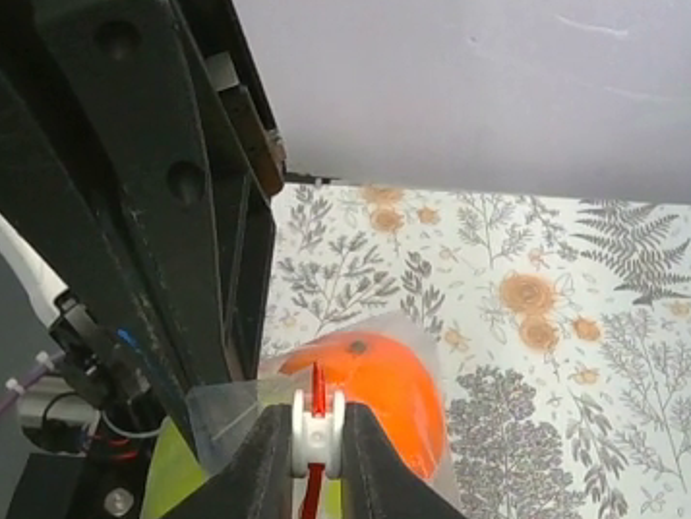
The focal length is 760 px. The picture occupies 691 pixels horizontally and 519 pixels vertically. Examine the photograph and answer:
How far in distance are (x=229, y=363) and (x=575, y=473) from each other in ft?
1.335

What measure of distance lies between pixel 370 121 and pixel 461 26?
12.3 centimetres

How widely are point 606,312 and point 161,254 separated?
0.515 meters

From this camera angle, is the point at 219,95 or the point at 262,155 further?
the point at 262,155

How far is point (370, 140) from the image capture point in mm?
732

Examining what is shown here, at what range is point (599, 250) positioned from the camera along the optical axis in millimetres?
658

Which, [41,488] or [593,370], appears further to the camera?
[593,370]

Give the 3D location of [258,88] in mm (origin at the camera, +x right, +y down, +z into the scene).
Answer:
(-22, -43, 195)

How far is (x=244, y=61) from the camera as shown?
7.54 inches

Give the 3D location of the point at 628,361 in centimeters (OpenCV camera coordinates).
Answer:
(21.5, 7.8, 58.0)

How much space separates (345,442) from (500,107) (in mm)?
601

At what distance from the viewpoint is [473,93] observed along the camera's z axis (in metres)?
0.683

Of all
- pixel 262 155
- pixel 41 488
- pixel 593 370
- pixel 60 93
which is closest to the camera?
pixel 60 93

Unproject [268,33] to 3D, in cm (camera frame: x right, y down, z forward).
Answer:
(-6.7, -19.2, 66.5)

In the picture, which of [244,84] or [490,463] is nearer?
[244,84]

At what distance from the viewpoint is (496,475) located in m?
0.516

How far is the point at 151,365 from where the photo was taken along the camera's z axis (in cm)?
17.3

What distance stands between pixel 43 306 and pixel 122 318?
306 mm

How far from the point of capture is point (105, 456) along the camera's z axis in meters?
0.518

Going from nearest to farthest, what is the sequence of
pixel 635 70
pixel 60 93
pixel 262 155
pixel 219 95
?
pixel 60 93, pixel 219 95, pixel 262 155, pixel 635 70

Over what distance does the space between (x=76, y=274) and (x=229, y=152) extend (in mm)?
52

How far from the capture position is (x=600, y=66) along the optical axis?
65.1cm

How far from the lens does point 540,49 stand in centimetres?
64.6
